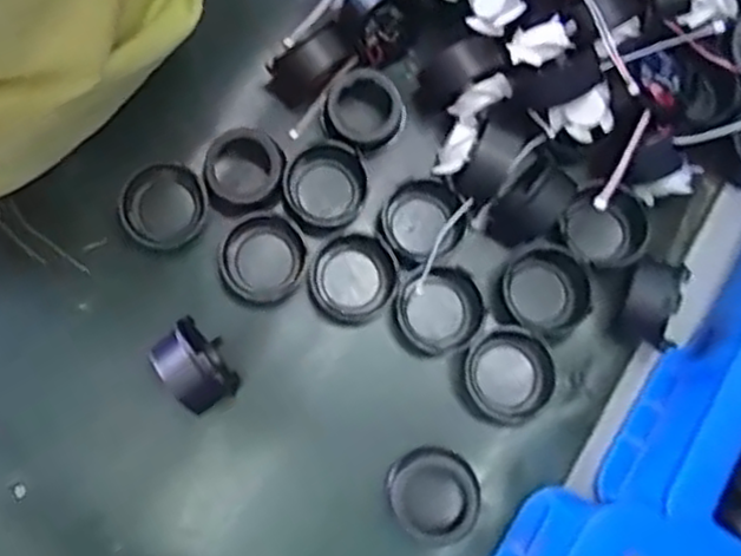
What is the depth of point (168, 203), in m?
0.52
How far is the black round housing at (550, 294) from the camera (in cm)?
52.5
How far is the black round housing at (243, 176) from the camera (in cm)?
54.0
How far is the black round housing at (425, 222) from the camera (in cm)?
53.9
